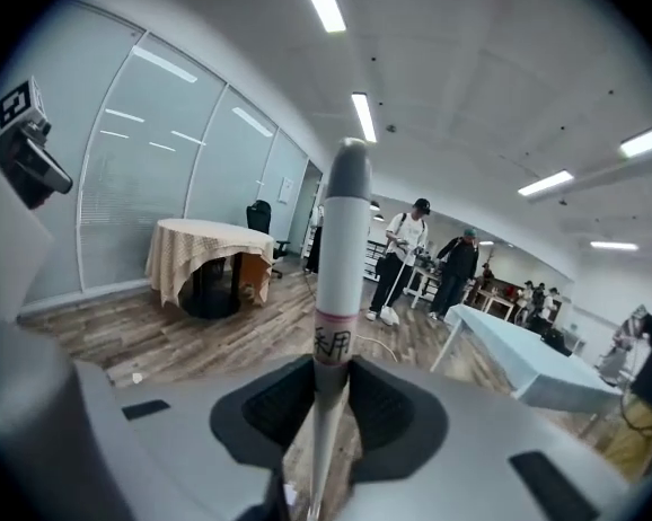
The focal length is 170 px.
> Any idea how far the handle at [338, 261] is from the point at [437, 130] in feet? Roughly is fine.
About 14 feet.
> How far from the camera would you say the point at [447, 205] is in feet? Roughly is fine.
About 11 feet.
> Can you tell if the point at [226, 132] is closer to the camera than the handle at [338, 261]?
No.
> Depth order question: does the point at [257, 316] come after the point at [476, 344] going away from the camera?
No.
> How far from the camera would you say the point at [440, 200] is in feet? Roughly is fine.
About 11 feet.
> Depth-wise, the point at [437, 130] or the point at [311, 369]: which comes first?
The point at [311, 369].
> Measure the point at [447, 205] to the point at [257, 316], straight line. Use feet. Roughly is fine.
About 14 feet.
